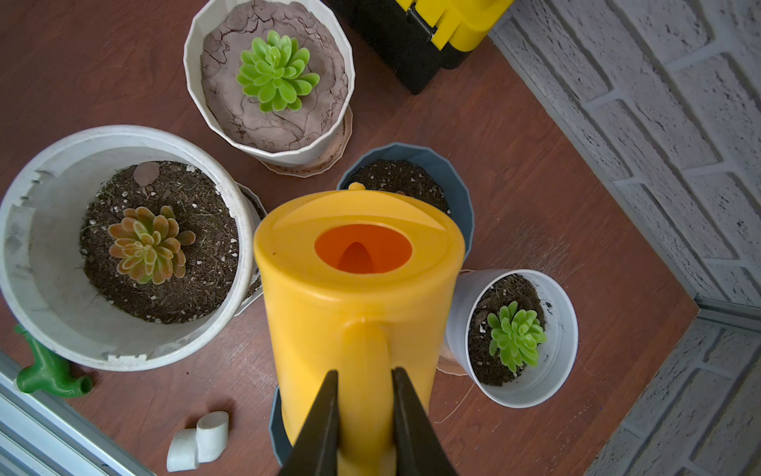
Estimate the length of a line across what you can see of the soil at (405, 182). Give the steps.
Real size: about 10.1 cm
Opposite edges: (354, 169), (445, 193)
Size in pixels = sqrt((445 - 354)^2 + (193 - 169)^2) = 94 px
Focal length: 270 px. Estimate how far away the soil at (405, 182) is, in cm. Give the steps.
Distance from the camera = focal length * real size / size in pixels = 270 * 10.1 / 94 = 29.0 cm
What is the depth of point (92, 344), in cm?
19.9
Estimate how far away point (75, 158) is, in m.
0.20
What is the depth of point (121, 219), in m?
0.23
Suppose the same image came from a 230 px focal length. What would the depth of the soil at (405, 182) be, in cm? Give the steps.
Distance from the camera = focal length * real size / size in pixels = 230 * 10.1 / 94 = 24.7 cm
